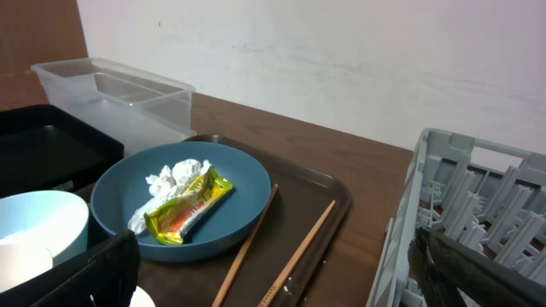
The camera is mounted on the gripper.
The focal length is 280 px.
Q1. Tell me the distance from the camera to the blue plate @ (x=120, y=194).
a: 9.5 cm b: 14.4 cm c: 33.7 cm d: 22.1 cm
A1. c

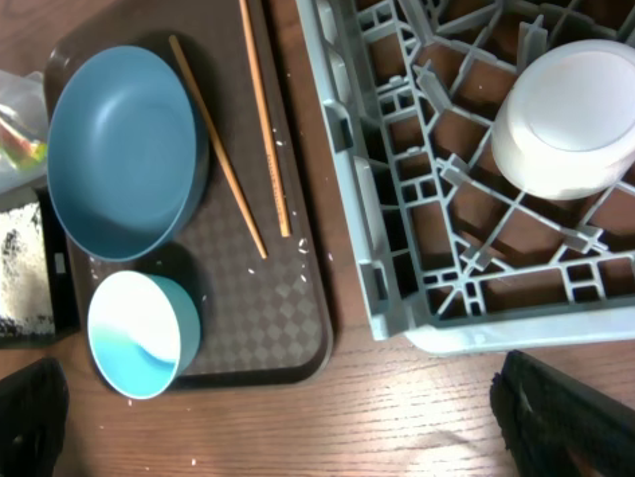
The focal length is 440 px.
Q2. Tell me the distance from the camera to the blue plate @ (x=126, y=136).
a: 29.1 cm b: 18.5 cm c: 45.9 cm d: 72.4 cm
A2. c

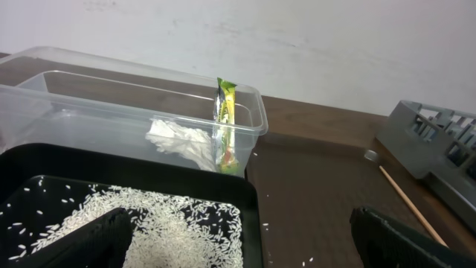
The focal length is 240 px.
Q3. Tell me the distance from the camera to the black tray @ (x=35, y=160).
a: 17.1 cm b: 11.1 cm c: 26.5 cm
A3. c

